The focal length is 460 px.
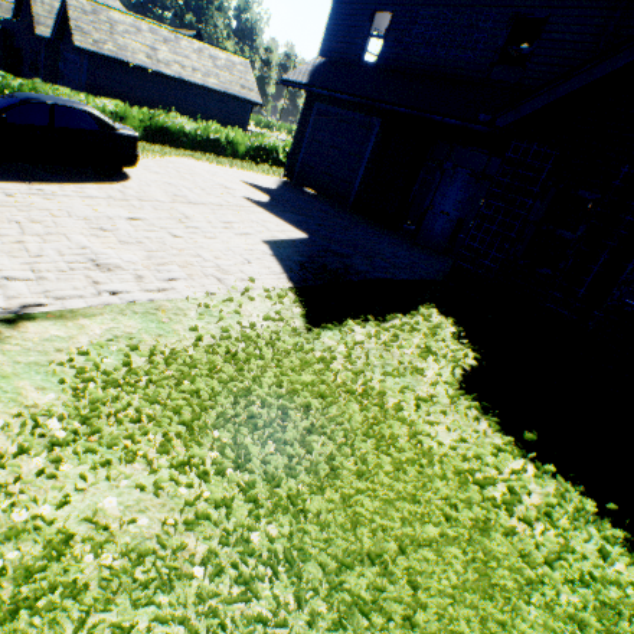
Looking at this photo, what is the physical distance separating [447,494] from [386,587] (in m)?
1.43

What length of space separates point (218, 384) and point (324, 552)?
2.31 metres

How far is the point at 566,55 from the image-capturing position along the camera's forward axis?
1159 centimetres

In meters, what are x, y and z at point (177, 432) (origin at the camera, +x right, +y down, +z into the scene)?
(-1.31, 1.09, 4.18)

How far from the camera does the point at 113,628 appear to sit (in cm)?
258

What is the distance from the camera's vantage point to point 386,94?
14.0 metres

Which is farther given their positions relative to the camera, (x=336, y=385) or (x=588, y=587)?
(x=336, y=385)

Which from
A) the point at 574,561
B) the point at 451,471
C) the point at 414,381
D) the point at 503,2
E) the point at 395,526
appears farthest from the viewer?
the point at 503,2

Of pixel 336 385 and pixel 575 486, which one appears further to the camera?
pixel 336 385

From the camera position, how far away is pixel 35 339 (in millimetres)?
4971

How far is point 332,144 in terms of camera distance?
17.1 meters

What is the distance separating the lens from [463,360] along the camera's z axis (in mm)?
7013

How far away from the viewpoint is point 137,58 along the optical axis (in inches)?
943

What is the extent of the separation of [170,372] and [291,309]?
8.43 ft

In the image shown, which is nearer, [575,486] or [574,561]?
[574,561]

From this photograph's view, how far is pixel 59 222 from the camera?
8008 mm

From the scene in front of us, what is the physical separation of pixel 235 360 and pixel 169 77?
984 inches

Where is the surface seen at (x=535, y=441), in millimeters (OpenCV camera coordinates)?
(2409, 1406, 5472)

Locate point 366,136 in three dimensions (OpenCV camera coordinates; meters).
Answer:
(1.59, -6.06, 15.96)

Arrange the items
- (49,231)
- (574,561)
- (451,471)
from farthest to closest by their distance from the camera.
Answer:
(49,231) → (451,471) → (574,561)

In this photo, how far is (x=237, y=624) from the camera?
2890 mm

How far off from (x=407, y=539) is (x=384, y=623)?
31.9 inches

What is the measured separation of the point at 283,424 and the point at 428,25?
1389 centimetres
